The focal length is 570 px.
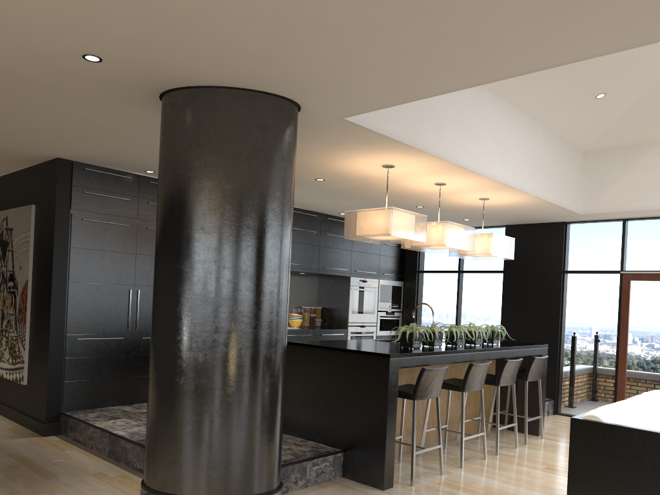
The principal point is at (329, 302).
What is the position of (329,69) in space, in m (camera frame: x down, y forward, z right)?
(-1.28, 3.13, 0.00)

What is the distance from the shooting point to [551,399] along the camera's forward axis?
7.98 meters

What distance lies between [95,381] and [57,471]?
1.49 metres

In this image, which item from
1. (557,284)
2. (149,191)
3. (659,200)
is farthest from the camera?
(557,284)

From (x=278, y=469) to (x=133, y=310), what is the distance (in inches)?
126

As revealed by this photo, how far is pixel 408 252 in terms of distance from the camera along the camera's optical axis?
9.82m

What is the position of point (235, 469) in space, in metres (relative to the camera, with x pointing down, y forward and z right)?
(1.03, 3.51, -0.58)

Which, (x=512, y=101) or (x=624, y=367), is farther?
(x=624, y=367)

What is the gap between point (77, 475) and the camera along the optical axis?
14.6 feet

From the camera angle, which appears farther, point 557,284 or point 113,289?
point 557,284

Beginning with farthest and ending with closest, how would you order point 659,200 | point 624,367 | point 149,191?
point 624,367
point 659,200
point 149,191

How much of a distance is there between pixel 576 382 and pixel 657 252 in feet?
6.63

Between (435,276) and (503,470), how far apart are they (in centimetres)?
483

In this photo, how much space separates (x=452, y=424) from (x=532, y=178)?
2853 mm

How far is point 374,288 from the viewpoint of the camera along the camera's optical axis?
927 centimetres

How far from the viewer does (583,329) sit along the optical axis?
7.91m

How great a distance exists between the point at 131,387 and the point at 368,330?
4116 mm

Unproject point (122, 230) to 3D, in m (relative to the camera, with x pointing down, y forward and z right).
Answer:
(-0.76, 6.06, -2.21)

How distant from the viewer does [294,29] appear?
2.69m

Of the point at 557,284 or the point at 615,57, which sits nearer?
the point at 615,57

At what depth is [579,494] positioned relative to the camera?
12.6 feet

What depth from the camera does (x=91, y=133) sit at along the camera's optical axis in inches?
184

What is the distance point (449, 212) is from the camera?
7.72 meters
